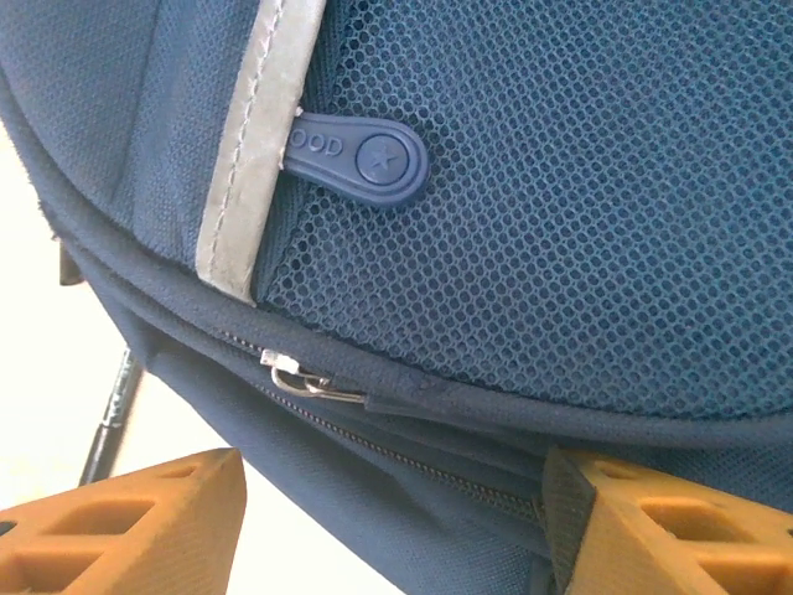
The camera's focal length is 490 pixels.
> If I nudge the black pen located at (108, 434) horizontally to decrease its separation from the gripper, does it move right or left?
right
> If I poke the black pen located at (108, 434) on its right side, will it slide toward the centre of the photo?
no
